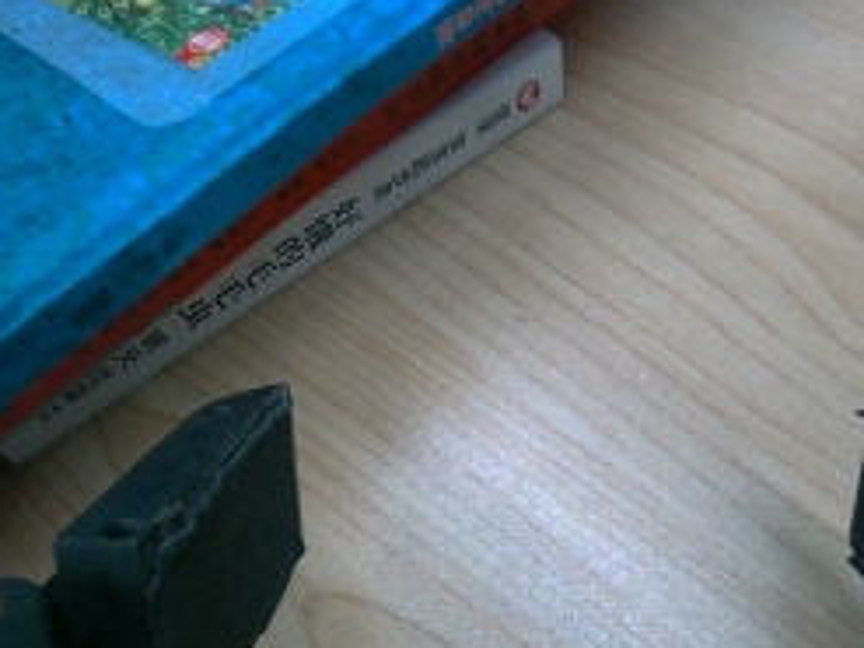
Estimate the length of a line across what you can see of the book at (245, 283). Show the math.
Physical span ≈ 12.7 cm
Endpoints: (6, 455), (561, 58)
Apparent span = sqrt((561 - 6)^2 + (455 - 58)^2) = 682 px
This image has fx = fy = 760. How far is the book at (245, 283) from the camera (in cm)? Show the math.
Distance from the camera = focal length * physical span / apparent span = 760 * 12.7 / 682 = 14.2 cm
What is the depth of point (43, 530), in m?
0.124
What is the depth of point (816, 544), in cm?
11.4
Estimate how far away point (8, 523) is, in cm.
12.5
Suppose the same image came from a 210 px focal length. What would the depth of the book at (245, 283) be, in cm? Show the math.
Distance from the camera = focal length * physical span / apparent span = 210 * 12.7 / 682 = 3.9 cm
